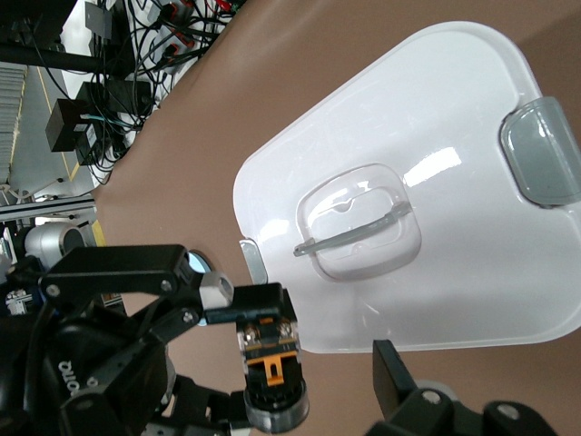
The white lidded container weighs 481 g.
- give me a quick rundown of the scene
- A white plastic container with grey end clips is sitting on a brown surface. Black robot hardware comes in along the bottom edge. There's a tangle of cables and some black boxes at the top left.
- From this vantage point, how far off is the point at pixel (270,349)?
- 13.9 cm or so.
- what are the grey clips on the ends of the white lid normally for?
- They normally latch the lid down onto the container.
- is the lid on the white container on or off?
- The lid looks to be on and closed.
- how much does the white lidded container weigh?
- It weighs 481 g.
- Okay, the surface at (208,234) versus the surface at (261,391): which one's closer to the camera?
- The surface at (261,391) is closest.
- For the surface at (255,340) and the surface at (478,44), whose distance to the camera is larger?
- Probably the surface at (478,44).
